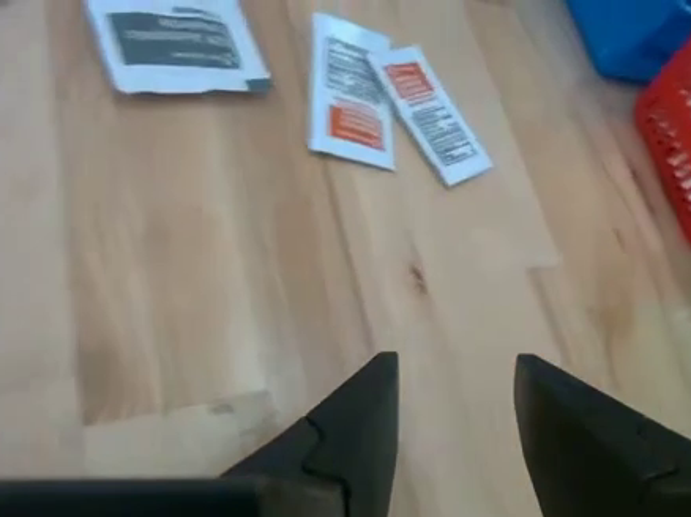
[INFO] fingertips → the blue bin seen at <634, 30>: 0.24 m
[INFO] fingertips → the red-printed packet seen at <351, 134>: 0.11 m
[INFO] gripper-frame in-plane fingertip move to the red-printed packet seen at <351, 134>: 0.03 m to the left, 0.04 m up
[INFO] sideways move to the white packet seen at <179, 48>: 0.09 m to the left
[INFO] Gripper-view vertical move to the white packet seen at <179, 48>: up
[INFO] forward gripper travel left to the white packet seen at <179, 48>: 0.09 m
